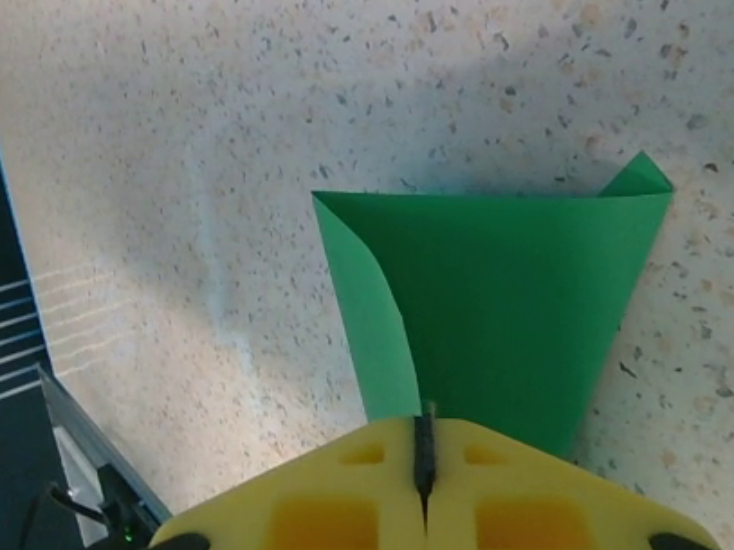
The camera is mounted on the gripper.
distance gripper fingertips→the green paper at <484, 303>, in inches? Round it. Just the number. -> 2
